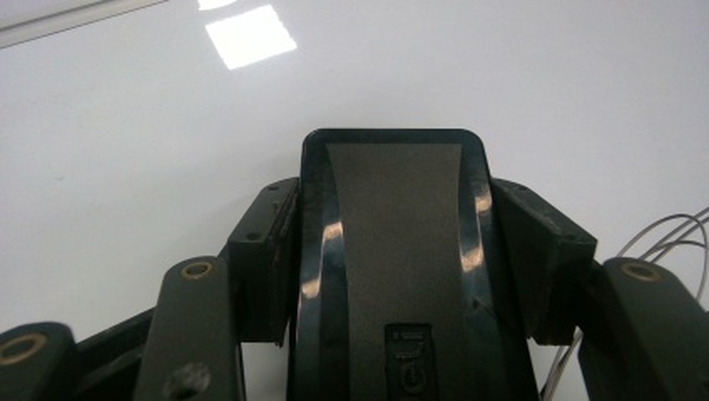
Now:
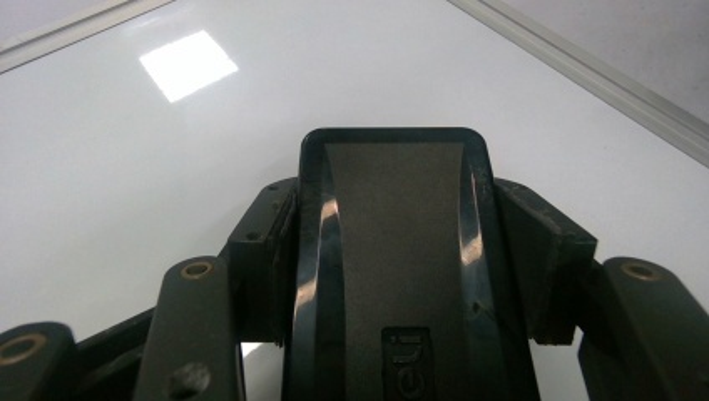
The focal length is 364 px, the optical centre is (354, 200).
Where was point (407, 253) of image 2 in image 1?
moved
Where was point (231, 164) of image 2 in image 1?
[556, 26]
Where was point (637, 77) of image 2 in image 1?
out of view
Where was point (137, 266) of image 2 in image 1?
[514, 74]
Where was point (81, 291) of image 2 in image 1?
[480, 81]
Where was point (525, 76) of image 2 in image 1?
out of view
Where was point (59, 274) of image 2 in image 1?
[460, 70]
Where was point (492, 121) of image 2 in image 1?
out of view
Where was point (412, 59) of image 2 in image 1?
out of view
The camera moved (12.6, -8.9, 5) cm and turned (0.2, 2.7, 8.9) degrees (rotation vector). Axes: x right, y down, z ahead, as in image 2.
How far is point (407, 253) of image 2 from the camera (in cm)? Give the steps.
Match in image 1: it moved, so can't triangulate
Depth by eye ~ 8.2 cm
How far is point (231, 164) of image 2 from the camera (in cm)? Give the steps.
Match in image 1: (556, 26)
Lens distortion: small
With the camera's turn undone = (556, 26) rotated by (-0.2, -2.7, -8.9) degrees = (506, 4)
Disparity in x = 506 - 231 = 275 px
Pixels from centre = 506 - 354 = 152 px
Depth = (focal length * move right - pixels from centre * move ahead) / disparity = (364 * 12.6 - 152 * 5) / 275 = (4586.4 - 760) / 275 = 3826.4 / 275 = 13.9 cm
